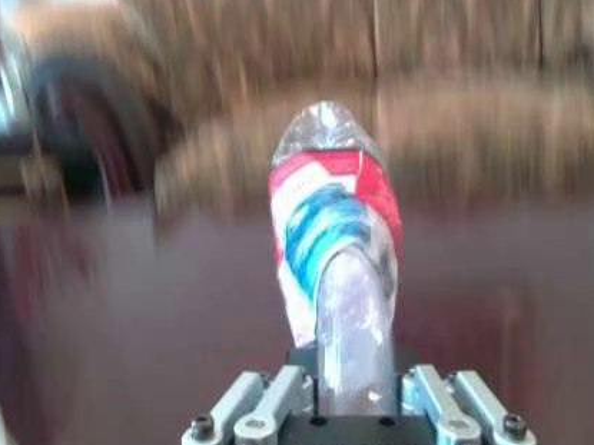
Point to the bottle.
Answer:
(334,219)

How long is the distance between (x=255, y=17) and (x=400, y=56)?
47.0cm

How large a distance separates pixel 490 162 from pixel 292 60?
76.9 centimetres

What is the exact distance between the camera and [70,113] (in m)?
1.094

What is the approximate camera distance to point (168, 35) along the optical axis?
1.165m

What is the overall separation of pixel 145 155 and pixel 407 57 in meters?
0.820

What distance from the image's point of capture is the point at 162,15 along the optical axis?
1.173 metres

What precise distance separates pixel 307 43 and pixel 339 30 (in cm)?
10.9

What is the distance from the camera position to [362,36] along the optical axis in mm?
1469

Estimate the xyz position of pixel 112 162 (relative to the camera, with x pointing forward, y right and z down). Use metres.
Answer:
(1.122, -0.436, -0.109)

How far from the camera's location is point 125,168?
112.4 cm

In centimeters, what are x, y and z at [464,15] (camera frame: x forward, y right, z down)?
(140.0, 51.6, -48.0)

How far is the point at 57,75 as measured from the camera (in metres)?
1.076

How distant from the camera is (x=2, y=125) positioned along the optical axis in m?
1.222

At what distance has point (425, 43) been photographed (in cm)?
142.8
